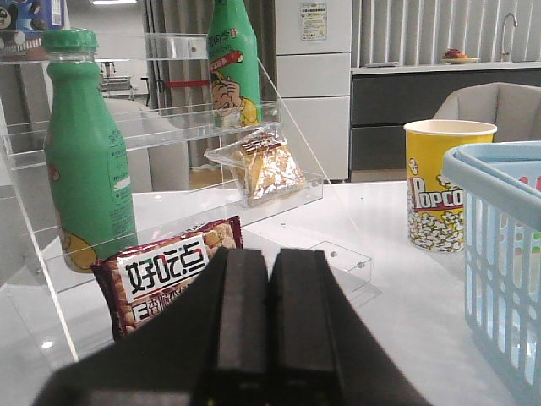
<question>What's the distance to the surface at (x=338, y=269) from the camera position? (in millimetres) Just the number.</question>
<answer>568</answer>
<question>depth of the bread at (x=264, y=172)
(in millimetres) Just the number.</question>
<answer>503</answer>
<question>How far away does the surface at (x=220, y=36) sit from the point where this was shot? (in millimetres) Just the number.</question>
<answer>521</answer>
<question>How far off is the surface at (x=48, y=308) from whoever took this picture? (in millimetres) Just the number.</question>
<answer>501</answer>
<question>From this vantage point, how far off is the surface at (x=255, y=48)? (in millimetres) Just the number.</question>
<answer>544</answer>
<question>Where along the depth axis is the surface at (x=283, y=361), counting from the camera? (in millimetres) Just the number.</question>
<answer>71</answer>
<question>Work out how far the surface at (x=191, y=369) is from the camera's viewpoint. (in millimetres) Just the number.</question>
<answer>67</answer>
<question>If I'm looking through this camera, how far away is the surface at (x=162, y=381)? (in millimetres) Just the number.</question>
<answer>62</answer>
